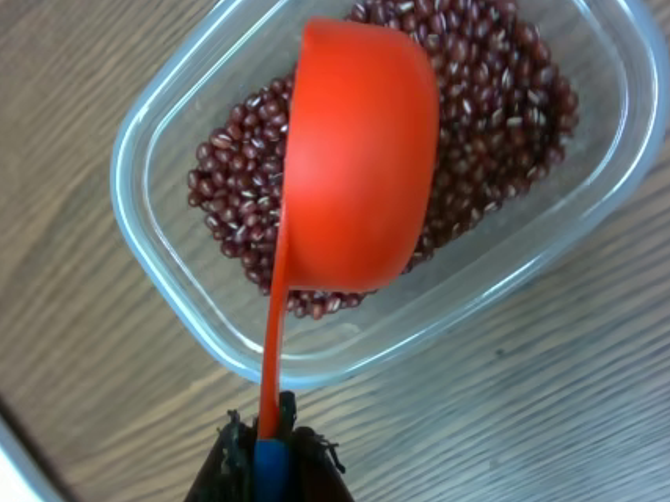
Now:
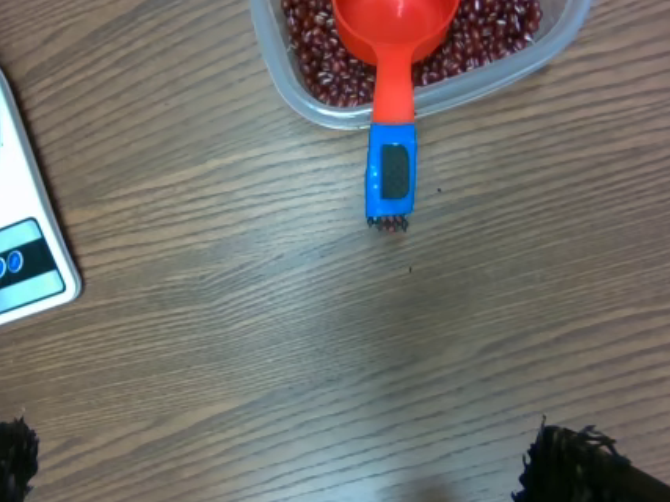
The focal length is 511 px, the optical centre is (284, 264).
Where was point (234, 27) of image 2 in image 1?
[162, 217]
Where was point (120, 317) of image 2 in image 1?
out of view
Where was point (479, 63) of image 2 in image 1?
[500, 197]
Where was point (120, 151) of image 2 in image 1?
[92, 394]
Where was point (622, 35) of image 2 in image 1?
out of view
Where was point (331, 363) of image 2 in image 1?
out of view
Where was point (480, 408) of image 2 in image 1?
out of view
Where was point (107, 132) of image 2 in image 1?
[71, 377]
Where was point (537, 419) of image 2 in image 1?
out of view
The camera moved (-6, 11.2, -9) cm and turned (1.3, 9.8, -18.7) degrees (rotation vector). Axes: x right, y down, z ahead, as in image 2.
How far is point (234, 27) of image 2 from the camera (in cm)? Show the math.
In image 1: (162, 217)
Lens distortion: small
Corrected for the turn = (162, 217) rotated by (-1.3, -9.8, 18.7) degrees = (88, 173)
Disparity in x = 88 − 234 = -146 px
Pixels from centre = 88 − 284 = -196 px
Depth = (focal length × move right − pixels from centre × move ahead) ÷ disparity = (511 × (-6) − (-196) × (-9)) ÷ (-146) = (-3066 − 1764) ÷ (-146) = -4830 ÷ (-146) = 33.1 cm
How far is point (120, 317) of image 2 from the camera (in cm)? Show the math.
In image 1: out of view, so can't triangulate
Depth ≈ 36.4 cm
